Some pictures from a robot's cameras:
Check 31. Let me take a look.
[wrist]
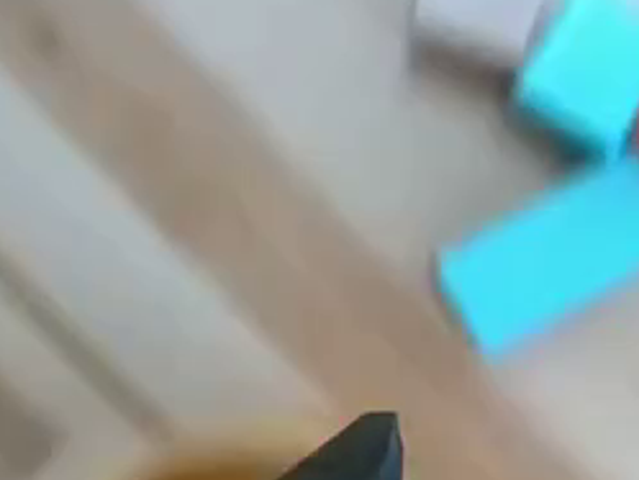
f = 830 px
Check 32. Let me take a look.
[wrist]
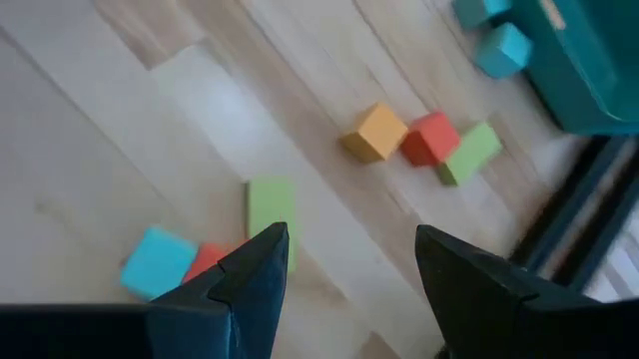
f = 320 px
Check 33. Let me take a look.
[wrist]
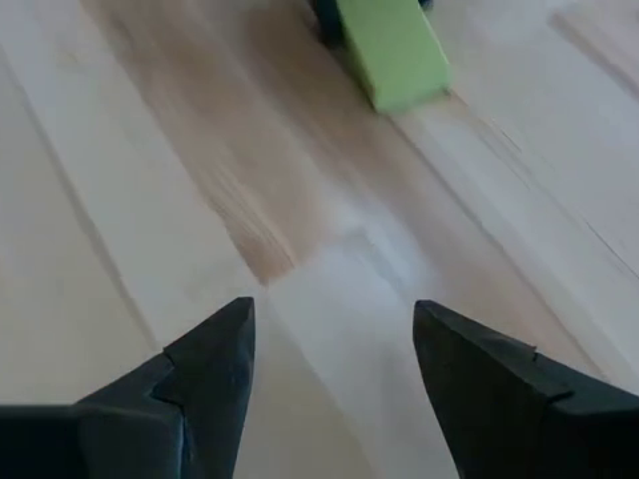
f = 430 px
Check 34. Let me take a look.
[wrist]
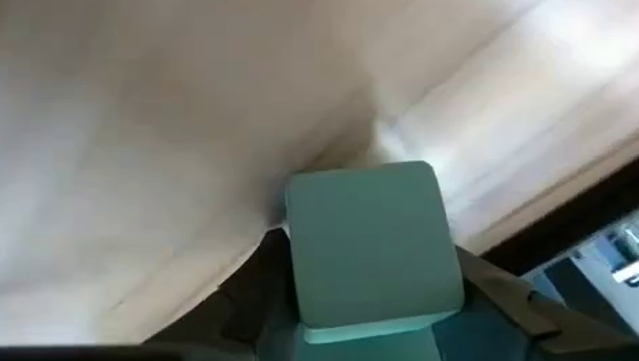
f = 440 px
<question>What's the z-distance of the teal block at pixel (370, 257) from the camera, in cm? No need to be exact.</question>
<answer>8 centimetres</answer>
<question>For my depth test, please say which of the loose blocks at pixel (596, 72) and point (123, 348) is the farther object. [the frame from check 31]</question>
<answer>point (123, 348)</answer>
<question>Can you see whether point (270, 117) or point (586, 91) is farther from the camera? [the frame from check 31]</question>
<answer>point (270, 117)</answer>
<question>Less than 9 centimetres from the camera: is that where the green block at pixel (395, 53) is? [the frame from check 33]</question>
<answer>no</answer>
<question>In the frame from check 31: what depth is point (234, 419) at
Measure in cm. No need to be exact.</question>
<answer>24 centimetres</answer>
